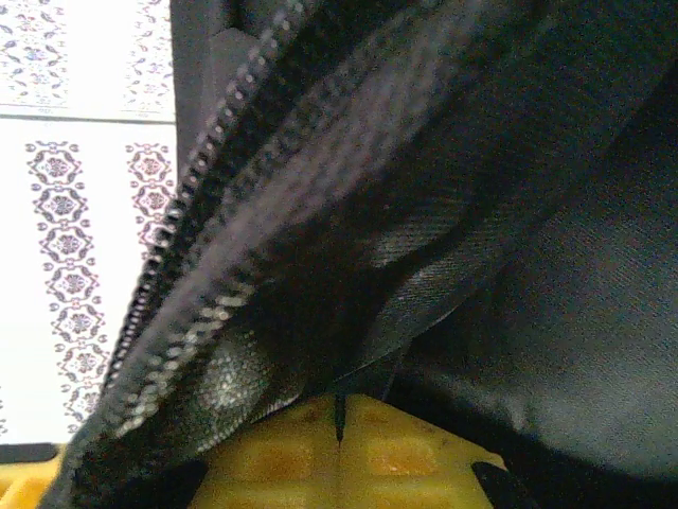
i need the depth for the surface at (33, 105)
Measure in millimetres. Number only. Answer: 596
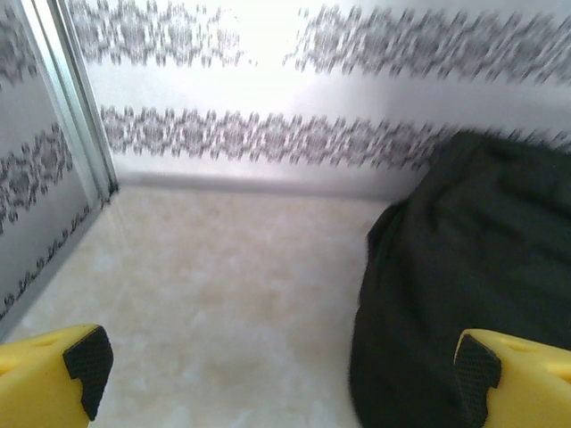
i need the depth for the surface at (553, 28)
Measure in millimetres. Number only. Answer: 397
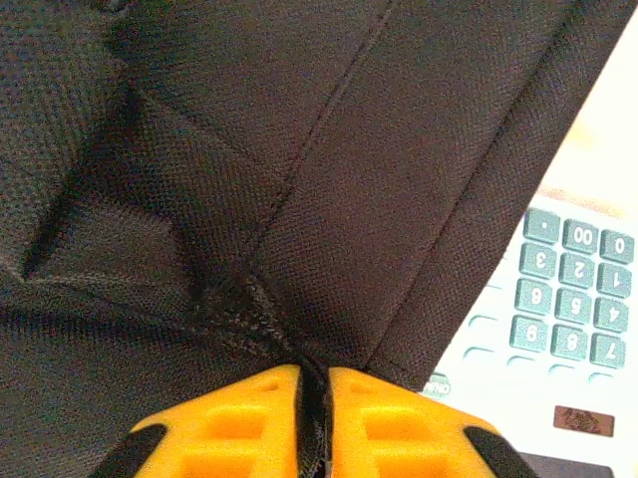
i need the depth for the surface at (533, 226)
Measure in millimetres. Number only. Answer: 182
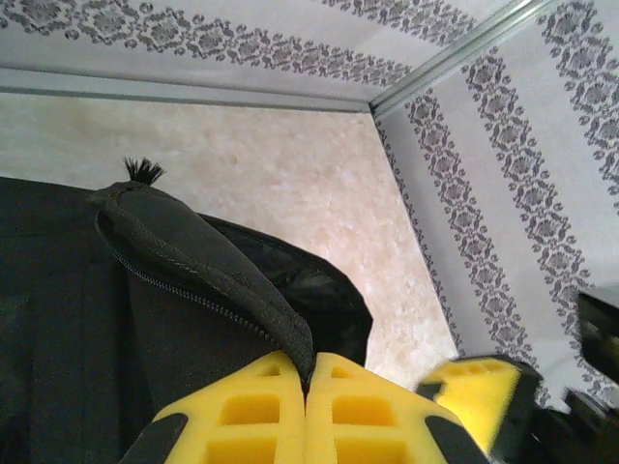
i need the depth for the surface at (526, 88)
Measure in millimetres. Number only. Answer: 642
